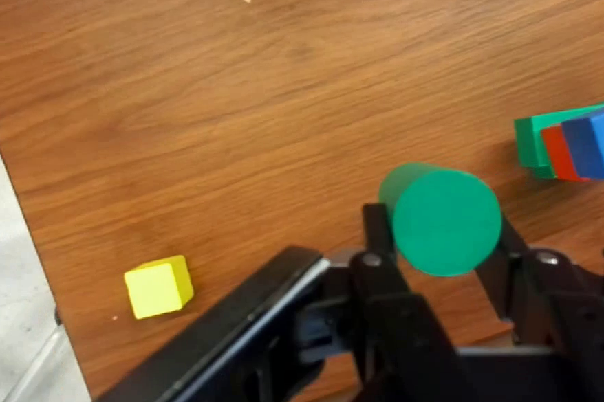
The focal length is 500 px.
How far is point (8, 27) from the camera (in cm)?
32.8
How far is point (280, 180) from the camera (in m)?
0.333
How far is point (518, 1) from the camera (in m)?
0.329
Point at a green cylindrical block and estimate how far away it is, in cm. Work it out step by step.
Position in the image: (444, 212)
Endpoints: (394, 234), (494, 195)
Apparent span = sqrt((494 - 394)^2 + (234 - 195)^2) = 107 px
Physical span: about 3.1 cm
Depth = focal length * physical span / apparent span = 500 * 3.1 / 107 = 14.5 cm
